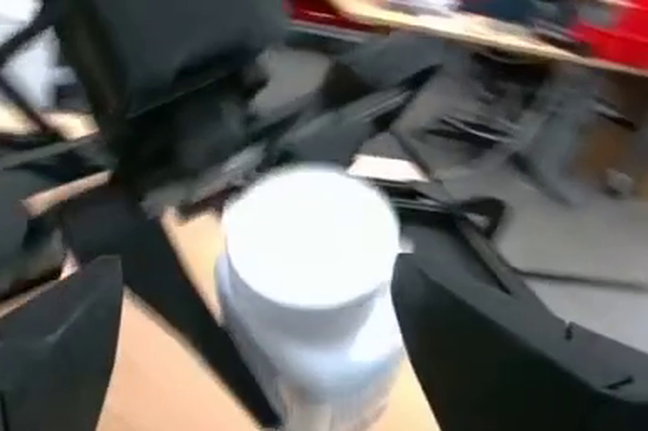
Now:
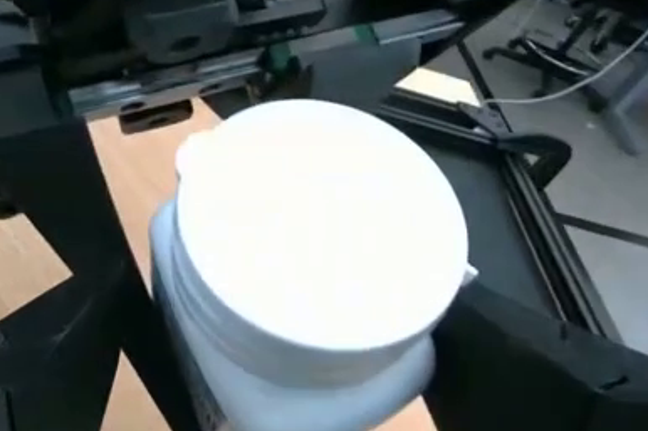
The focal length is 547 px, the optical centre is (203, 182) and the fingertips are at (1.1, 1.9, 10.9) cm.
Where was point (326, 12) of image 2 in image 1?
[300, 113]
